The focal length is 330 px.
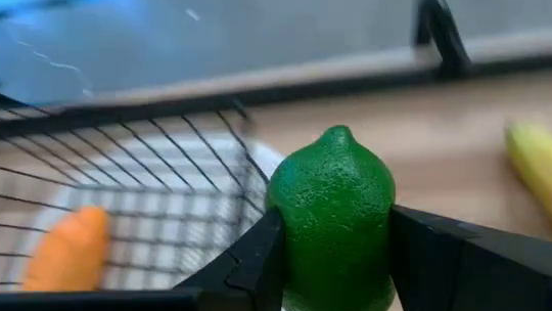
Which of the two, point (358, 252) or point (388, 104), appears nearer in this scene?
point (358, 252)

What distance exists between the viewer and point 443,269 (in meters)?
0.066

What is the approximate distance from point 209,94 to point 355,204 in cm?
31.1

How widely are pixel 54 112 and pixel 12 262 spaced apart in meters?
0.179

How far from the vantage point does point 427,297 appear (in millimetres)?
70

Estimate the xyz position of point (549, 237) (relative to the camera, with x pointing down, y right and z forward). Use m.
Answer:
(0.064, 0.212, 0.237)

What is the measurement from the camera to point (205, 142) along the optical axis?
1.160 ft

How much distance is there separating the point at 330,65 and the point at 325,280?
0.299m

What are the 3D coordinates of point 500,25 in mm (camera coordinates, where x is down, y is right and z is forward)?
(-127, 219, 308)

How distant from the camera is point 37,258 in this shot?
30.4 cm

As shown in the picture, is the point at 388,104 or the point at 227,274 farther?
the point at 388,104

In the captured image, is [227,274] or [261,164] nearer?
[227,274]

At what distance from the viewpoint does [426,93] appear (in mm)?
309

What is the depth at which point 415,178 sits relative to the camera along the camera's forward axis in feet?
0.936

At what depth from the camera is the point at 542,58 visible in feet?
0.915

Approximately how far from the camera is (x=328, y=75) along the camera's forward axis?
343mm

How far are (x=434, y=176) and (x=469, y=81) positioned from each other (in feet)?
0.320

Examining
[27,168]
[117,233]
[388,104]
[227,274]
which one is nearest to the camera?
[227,274]

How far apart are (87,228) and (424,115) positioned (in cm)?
33.3

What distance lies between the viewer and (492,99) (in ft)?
0.943

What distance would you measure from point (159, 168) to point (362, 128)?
0.722ft

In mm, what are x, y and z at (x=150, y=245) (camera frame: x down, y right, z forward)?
(89, -124, 338)

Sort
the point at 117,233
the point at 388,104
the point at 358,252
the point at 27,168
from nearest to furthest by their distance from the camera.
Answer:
the point at 358,252
the point at 388,104
the point at 117,233
the point at 27,168
